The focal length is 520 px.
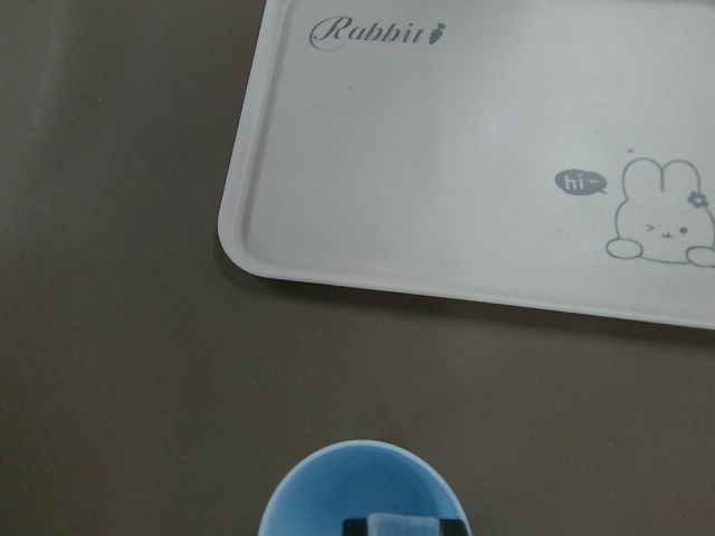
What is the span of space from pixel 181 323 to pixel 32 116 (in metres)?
0.182

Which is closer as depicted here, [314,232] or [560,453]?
[560,453]

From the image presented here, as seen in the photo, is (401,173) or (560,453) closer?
(560,453)

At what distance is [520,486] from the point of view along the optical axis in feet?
0.838

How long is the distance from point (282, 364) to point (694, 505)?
21.5cm

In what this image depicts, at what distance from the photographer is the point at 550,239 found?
0.288 metres

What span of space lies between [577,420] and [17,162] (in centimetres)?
36.9

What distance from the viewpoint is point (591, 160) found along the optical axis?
0.299 m

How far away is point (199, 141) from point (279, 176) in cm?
5.9

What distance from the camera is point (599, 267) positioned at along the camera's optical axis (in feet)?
0.924

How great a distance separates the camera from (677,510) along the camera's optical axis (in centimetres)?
24.6

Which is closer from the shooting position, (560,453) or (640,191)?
(560,453)

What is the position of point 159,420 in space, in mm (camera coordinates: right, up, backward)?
(-108, -83, -280)

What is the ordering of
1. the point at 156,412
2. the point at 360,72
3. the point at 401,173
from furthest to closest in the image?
the point at 360,72, the point at 401,173, the point at 156,412

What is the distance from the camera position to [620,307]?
27.2cm

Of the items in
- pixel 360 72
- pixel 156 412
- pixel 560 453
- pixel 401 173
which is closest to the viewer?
pixel 560 453

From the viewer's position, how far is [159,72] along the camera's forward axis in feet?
1.127

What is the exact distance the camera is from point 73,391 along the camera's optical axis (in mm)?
288

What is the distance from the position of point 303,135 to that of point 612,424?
0.775 feet

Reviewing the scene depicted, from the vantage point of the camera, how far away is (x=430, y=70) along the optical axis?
1.067 ft

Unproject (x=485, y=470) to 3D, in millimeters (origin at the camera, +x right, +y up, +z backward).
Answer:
(63, -102, -259)

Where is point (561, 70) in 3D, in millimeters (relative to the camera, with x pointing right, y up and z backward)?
(124, 120, -317)

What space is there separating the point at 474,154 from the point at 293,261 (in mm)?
124
